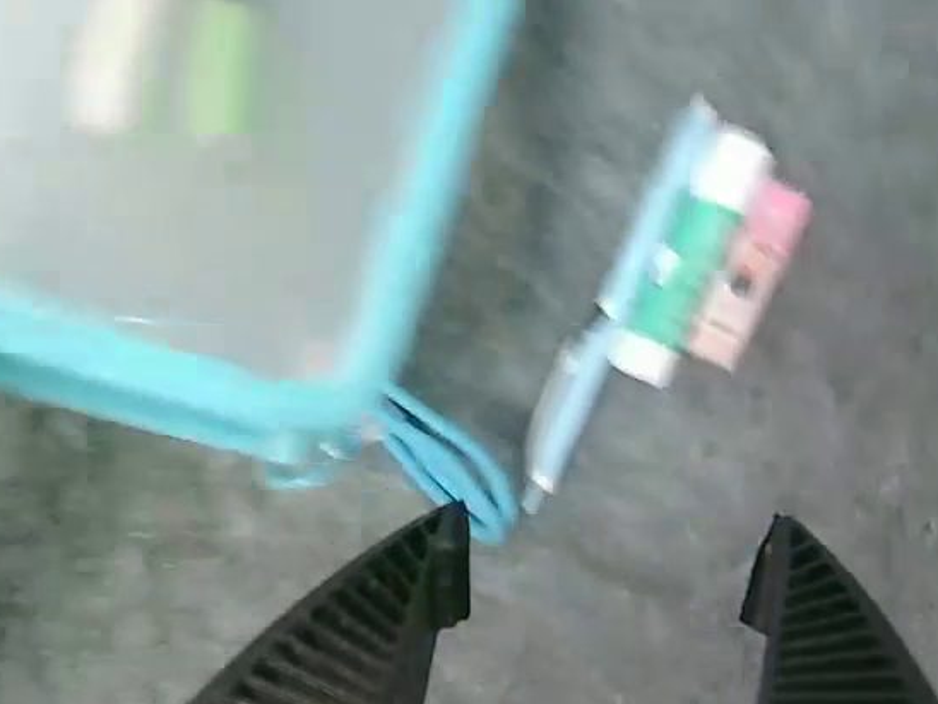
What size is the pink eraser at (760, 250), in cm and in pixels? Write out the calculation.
True size ≈ 6.1 cm
Edges: (705, 359), (793, 188)
Size in pixels = √((793 - 705)² + (359 - 188)²) = 192 px
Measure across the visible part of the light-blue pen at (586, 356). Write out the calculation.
True size ≈ 14.5 cm
Edges: (522, 502), (702, 100)
Size in pixels = √((702 - 522)² + (502 - 100)²) = 440 px
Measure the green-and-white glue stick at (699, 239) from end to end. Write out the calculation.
True size ≈ 8.4 cm
Edges: (634, 375), (750, 135)
Size in pixels = √((750 - 634)² + (375 - 135)²) = 267 px
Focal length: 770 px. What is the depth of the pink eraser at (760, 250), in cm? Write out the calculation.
Distance = focal length × true size / size in pixels = 770 × 6.1 / 192 = 24.5 cm
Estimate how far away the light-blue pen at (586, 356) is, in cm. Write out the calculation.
Distance = focal length × true size / size in pixels = 770 × 14.5 / 440 = 25.4 cm
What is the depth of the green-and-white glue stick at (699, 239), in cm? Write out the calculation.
Distance = focal length × true size / size in pixels = 770 × 8.4 / 267 = 24.2 cm
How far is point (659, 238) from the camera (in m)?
0.25
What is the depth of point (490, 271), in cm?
25.4
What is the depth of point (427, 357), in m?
0.26
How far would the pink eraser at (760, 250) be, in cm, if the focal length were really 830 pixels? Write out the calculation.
Distance = focal length × true size / size in pixels = 830 × 6.1 / 192 = 26.4 cm
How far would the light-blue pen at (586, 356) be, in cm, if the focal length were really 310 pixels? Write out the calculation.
Distance = focal length × true size / size in pixels = 310 × 14.5 / 440 = 10.2 cm
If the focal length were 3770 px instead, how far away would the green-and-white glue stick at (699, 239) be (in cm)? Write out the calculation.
Distance = focal length × true size / size in pixels = 3770 × 8.4 / 267 = 118.6 cm
